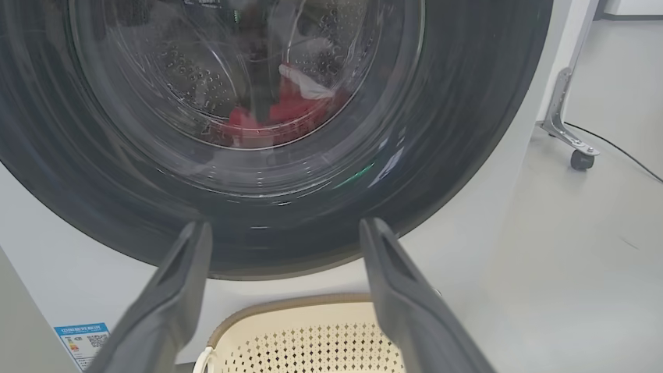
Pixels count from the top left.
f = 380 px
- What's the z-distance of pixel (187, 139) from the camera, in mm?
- 366 millimetres
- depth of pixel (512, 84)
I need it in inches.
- 13.2 inches
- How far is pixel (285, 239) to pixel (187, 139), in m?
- 0.141 metres
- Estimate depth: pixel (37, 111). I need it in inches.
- 11.1 inches
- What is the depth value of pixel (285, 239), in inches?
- 15.1 inches
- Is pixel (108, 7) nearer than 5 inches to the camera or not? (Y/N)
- N
